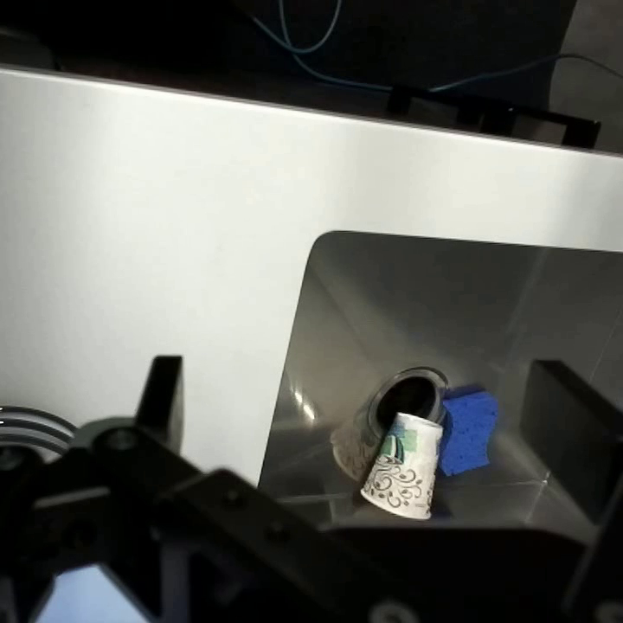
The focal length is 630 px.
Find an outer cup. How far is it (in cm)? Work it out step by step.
Location: (399, 483)
Edges: (378, 454), (433, 475)
Size in the image = √((433 - 378)² + (475 - 454)²) = 59 px
True size ≈ 7.6 cm
Distance = focal length · true size / size in the image = 630 · 7.6 / 59 = 81.2 cm
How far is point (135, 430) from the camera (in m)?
0.12
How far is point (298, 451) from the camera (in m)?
0.80
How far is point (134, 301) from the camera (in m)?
0.45
